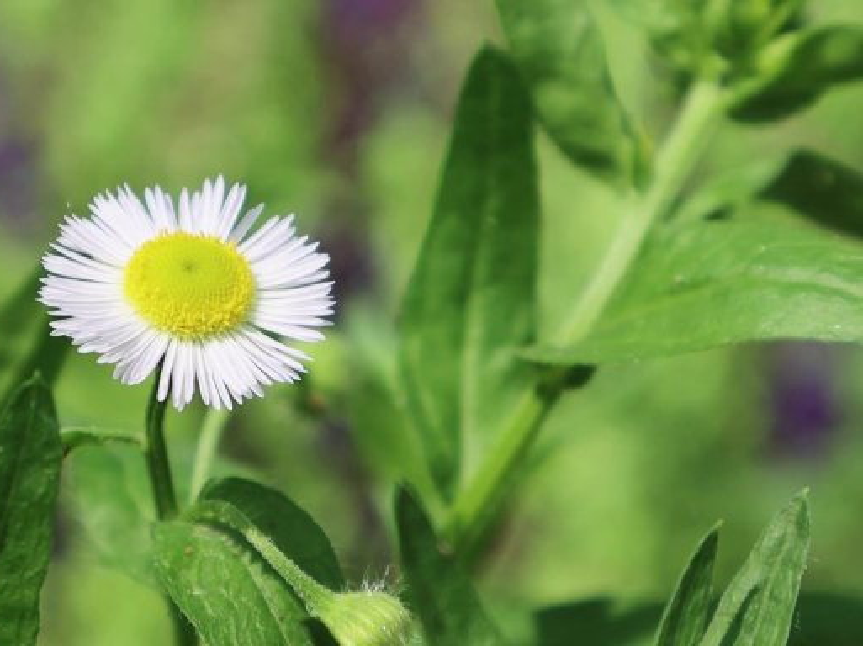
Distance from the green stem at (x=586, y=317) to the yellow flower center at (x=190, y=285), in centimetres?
3.9
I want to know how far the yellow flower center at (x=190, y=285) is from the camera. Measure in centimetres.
13.4
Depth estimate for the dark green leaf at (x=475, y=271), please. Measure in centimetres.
16.9
